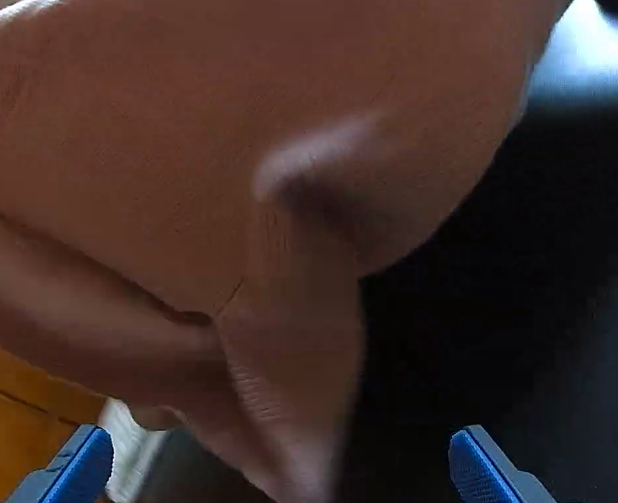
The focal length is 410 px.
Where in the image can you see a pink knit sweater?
(214, 106)

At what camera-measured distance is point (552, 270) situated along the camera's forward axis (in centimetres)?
16.6

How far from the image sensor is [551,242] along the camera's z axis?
171 mm

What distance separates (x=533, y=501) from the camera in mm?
65

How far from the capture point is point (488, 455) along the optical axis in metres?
0.087
